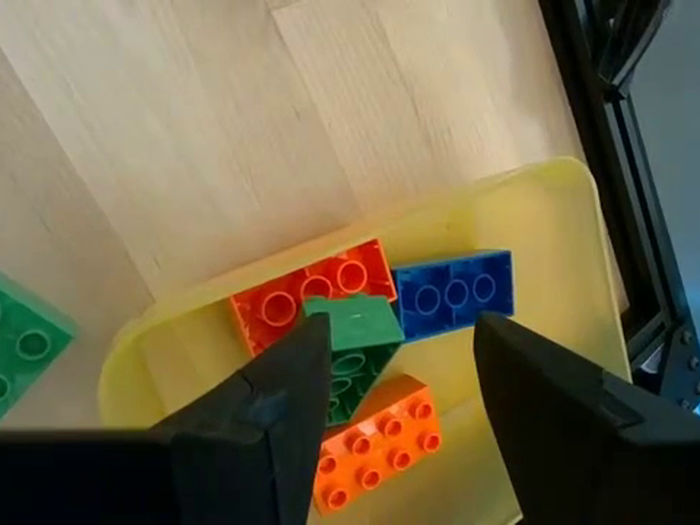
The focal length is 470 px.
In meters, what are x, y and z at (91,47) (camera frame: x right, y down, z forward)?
(-0.091, -0.076, 0.167)

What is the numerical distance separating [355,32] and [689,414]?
19.7 cm

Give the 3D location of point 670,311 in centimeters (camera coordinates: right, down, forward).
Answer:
(20.3, 3.1, 29.5)

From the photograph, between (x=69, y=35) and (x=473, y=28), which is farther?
(x=473, y=28)

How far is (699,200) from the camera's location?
5.966 feet

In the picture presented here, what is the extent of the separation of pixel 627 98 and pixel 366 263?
0.615 feet

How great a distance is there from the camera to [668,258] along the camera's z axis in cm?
28.9

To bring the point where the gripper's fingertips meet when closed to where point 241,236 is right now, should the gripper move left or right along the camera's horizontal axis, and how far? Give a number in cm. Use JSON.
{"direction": "left", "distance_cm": 5.6}

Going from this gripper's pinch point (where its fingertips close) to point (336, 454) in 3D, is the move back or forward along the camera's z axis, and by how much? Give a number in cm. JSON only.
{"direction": "forward", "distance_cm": 8.5}

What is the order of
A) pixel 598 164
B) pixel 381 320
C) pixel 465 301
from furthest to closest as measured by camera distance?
pixel 598 164, pixel 465 301, pixel 381 320

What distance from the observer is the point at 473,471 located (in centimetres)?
21.9

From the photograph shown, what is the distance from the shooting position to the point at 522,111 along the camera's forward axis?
254 mm

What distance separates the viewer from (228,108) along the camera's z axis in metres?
0.188

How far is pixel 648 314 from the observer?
0.962ft

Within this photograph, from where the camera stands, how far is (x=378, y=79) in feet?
0.708

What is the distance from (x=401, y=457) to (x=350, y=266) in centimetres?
9.2

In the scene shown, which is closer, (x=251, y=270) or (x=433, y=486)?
(x=251, y=270)

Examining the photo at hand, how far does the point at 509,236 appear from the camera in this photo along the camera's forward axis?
251 mm

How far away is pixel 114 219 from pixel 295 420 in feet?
0.443

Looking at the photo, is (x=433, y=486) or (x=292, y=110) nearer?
(x=292, y=110)

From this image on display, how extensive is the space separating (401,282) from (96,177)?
126 millimetres

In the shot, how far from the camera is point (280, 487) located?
65mm

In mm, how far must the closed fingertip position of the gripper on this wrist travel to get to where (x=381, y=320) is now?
52

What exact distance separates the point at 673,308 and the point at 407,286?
19.8 centimetres

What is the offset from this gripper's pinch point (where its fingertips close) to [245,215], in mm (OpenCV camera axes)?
(-55, -38, 85)

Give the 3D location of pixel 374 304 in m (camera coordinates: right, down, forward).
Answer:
(0.008, 0.014, 0.165)

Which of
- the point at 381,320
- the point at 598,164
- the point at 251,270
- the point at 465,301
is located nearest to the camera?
the point at 381,320
